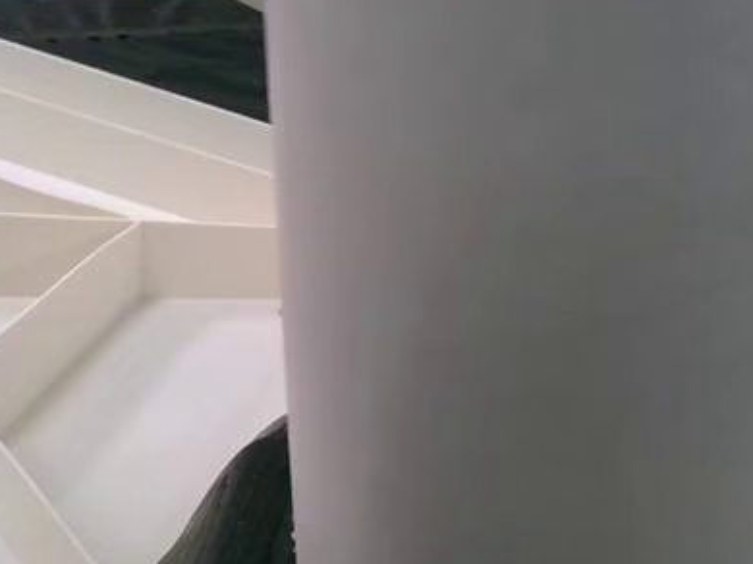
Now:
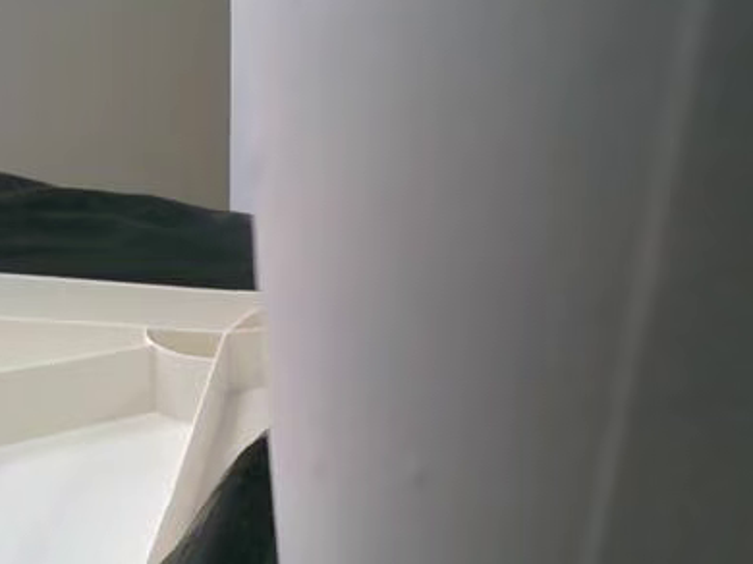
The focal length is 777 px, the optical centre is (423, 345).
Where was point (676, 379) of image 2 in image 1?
out of view
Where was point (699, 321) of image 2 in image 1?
out of view
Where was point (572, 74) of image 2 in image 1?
out of view
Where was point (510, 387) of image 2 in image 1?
out of view
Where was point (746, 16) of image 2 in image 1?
out of view
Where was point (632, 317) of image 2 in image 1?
out of view
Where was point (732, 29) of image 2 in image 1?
out of view
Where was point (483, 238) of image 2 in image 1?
out of view
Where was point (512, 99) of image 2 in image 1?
out of view
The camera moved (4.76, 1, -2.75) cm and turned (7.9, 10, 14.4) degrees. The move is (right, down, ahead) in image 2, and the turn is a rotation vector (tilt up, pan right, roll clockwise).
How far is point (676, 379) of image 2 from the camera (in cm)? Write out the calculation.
Match in image 1: out of view, so can't triangulate
Depth ≈ 4.7 cm
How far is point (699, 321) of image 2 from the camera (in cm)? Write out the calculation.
Match in image 1: out of view, so can't triangulate
Depth ≈ 4.5 cm
